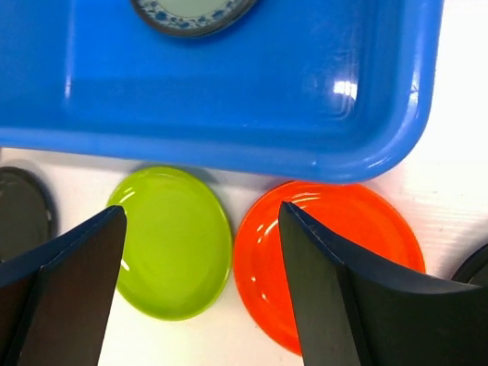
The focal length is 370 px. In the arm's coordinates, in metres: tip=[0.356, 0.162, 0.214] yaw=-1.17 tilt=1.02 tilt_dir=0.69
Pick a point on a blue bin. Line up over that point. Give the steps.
Blue bin: pixel (311, 90)
Where the gripper would land: (299, 201)
Error right in the image ≈ 0.015 m
Error up in the image ≈ 0.094 m
Image right, in the arm's axes = (cos(yaw), sin(yaw)) = (cos(-1.17), sin(-1.17)) = (0.390, -0.921)
Image up, in the arm's axes = (-sin(yaw), cos(yaw)) = (0.921, 0.390)
Move = error right × image right + error up × image up = 0.015 × (0.390, -0.921) + 0.094 × (0.921, 0.390) = (0.092, 0.023) m
Target = tip + move = (0.356, 0.162) + (0.092, 0.023) = (0.448, 0.185) m
Distance to move = √(0.092² + 0.023²) = 0.095 m
Lined up already (within 0.02 m)? 0.095 ≥ 0.02, so no
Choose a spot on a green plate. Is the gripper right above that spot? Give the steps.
Green plate: pixel (178, 245)
Where the gripper would land: (299, 201)
Error right in the image ≈ -0.119 m
Error up in the image ≈ -0.043 m
Image right, in the arm's axes = (cos(yaw), sin(yaw)) = (cos(-1.17), sin(-1.17)) = (0.390, -0.921)
Image up, in the arm's axes = (-sin(yaw), cos(yaw)) = (0.921, 0.390)
Move = error right × image right + error up × image up = -0.119 × (0.390, -0.921) + (-0.043) × (0.921, 0.390) = (-0.086, 0.093) m
Target = tip + move = (0.356, 0.162) + (-0.086, 0.093) = (0.270, 0.255) m
Distance to move = √((-0.086)² + 0.093²) = 0.127 m
Lined up (within 0.02 m)? 0.127 ≥ 0.02, so no
